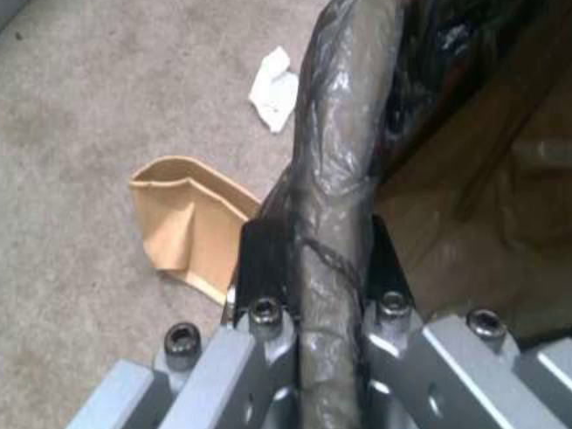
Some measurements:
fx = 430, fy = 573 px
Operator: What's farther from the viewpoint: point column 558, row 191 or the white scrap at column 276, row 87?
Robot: The white scrap at column 276, row 87.
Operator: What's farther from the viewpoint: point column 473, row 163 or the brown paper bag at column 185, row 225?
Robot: The brown paper bag at column 185, row 225.
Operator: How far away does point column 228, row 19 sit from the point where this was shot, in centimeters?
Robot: About 71.8 centimeters.
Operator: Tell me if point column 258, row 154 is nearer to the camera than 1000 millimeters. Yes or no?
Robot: yes
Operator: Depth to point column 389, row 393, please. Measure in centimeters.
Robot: Somewhere near 10.1 centimeters.
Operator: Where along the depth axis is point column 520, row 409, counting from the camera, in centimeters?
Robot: Roughly 7.6 centimeters.
